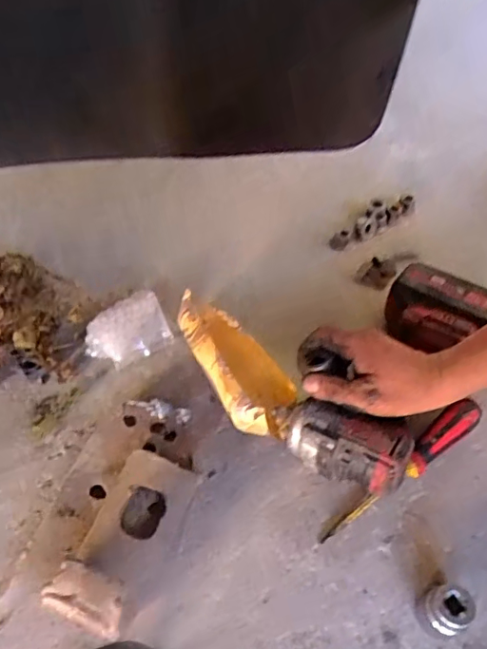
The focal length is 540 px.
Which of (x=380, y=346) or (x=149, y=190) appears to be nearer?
(x=380, y=346)

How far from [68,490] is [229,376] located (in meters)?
0.19

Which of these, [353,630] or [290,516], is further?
[290,516]

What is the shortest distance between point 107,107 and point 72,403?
318 millimetres

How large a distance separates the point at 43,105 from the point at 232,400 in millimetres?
299

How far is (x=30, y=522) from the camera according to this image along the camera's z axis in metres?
0.49

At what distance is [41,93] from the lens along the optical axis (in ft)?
1.13

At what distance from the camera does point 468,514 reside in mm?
516

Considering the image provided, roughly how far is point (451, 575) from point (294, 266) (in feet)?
1.34

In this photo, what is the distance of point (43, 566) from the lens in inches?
18.11

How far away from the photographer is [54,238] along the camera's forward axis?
2.561 feet

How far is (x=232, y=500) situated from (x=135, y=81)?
14.50 inches

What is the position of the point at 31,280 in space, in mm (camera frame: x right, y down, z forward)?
(-242, -49, 617)

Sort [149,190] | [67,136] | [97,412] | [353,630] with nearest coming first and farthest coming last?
[67,136]
[353,630]
[97,412]
[149,190]

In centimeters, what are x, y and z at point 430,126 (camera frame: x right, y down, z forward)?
(34.9, -36.7, 104.2)

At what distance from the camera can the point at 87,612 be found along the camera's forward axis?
1.290 feet

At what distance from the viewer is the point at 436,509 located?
0.52 metres

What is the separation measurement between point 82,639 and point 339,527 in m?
0.25

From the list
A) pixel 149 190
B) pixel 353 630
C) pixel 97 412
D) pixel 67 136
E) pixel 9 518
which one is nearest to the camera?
pixel 67 136

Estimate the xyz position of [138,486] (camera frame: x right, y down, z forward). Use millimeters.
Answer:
(-100, 155, 501)

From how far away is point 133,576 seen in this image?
449 mm

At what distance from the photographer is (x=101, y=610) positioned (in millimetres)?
393

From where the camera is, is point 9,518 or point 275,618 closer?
point 275,618
